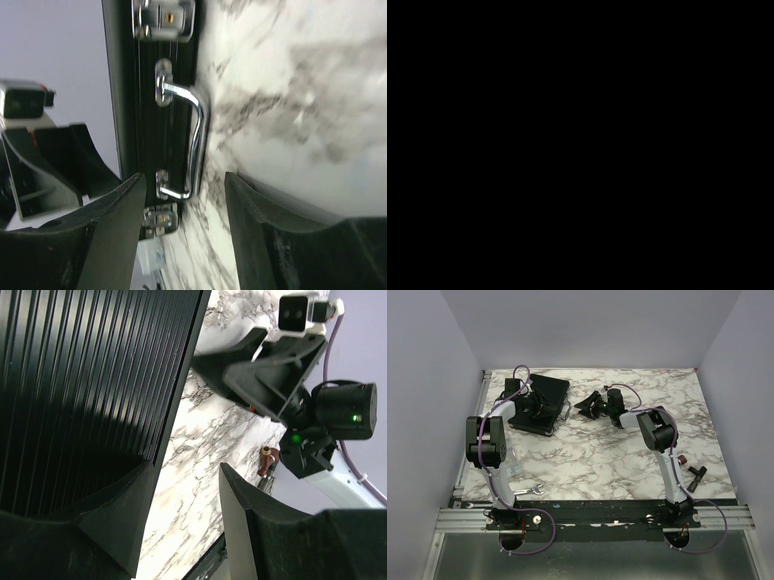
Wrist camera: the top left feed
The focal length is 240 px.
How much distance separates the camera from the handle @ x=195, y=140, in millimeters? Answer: 187 mm
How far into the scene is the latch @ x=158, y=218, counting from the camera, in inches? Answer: 11 in
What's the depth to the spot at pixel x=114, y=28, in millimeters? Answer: 159 mm
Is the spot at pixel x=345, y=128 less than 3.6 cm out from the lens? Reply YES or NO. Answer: NO
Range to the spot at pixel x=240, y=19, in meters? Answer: 0.12 m
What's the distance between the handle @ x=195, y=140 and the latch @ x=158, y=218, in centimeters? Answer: 13 cm
